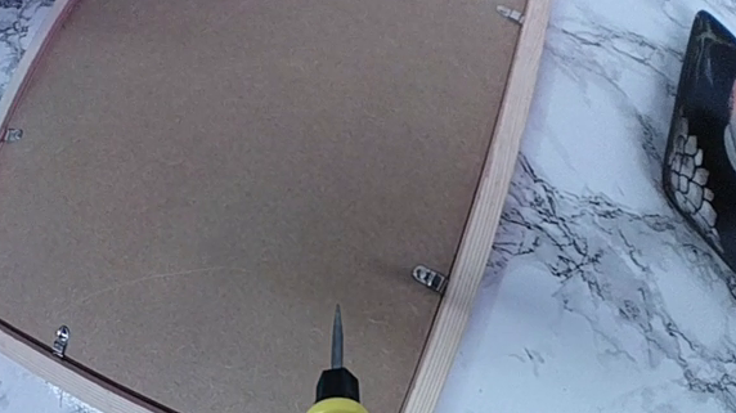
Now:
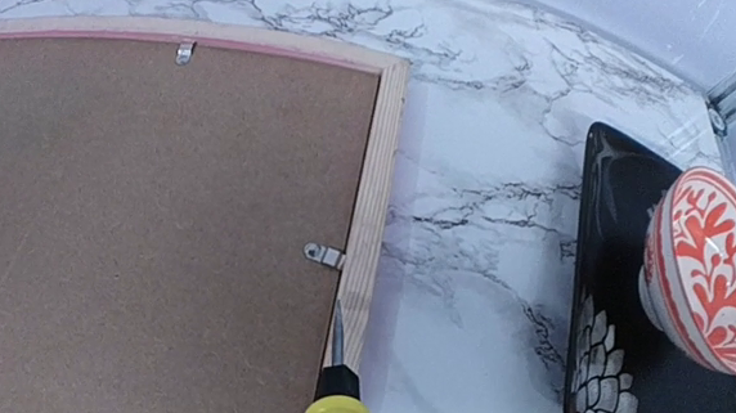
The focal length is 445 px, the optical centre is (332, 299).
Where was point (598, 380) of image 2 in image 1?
[688, 180]
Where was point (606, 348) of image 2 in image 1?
[695, 162]
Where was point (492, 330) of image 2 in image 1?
[612, 118]
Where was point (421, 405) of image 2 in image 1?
[557, 148]
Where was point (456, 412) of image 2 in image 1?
[581, 162]
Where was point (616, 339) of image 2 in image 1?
[704, 161]
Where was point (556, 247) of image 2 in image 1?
[663, 85]
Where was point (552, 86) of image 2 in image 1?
out of view
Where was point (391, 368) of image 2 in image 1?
[539, 116]
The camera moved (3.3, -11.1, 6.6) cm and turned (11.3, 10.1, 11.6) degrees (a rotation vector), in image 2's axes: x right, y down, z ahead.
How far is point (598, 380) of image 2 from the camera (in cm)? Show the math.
Match in image 1: (688, 180)
Lens distortion: too large to triangulate
Estimated depth ≈ 19.9 cm
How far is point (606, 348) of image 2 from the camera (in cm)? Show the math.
Match in image 1: (695, 162)
Lens distortion: too large to triangulate
Estimated depth ≈ 20.6 cm
